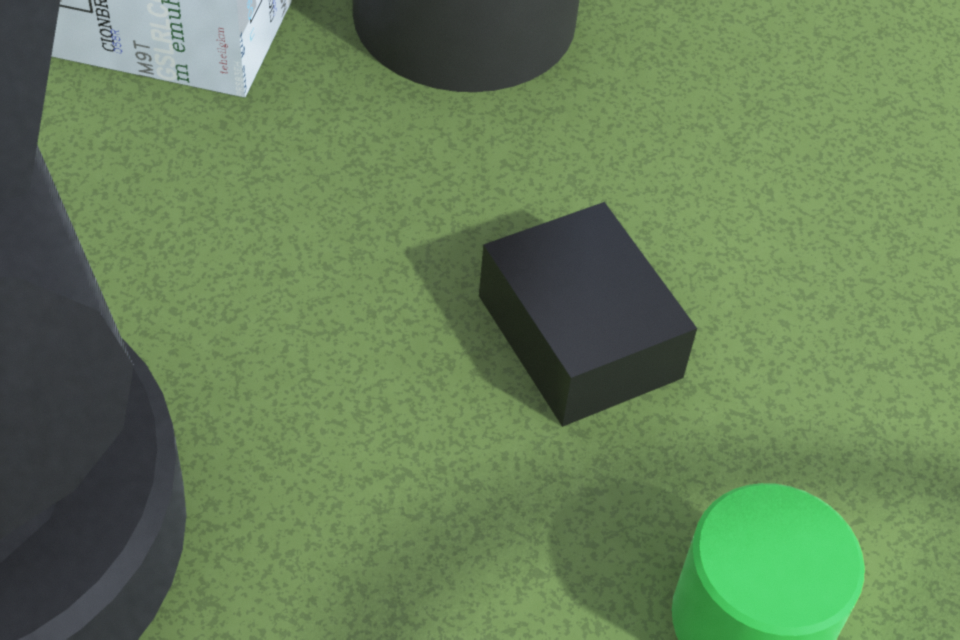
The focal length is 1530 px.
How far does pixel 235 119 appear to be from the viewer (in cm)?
48.2

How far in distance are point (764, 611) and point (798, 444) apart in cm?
8.1

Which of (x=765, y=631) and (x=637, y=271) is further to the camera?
(x=637, y=271)

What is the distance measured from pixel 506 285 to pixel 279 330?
0.218ft

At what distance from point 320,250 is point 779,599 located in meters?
0.17

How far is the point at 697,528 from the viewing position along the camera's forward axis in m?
0.36

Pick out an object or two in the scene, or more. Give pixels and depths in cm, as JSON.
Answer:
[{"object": "cylinder", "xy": [768, 569], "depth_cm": 35.5}]

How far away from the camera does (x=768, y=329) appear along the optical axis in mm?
443

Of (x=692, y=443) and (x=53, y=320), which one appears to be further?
(x=692, y=443)

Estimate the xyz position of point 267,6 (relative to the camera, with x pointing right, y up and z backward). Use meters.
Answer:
(-0.068, 0.101, -0.490)

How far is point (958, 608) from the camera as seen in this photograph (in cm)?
39.1

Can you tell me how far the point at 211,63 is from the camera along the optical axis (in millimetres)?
479

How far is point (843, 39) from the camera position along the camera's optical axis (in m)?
0.52

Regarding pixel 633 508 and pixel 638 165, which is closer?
pixel 633 508

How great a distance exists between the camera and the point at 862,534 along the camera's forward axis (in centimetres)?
40.2

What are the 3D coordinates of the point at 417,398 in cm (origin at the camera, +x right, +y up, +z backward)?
(-1.7, -2.2, -42.1)

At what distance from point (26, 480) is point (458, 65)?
232mm

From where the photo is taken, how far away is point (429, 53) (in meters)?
0.48
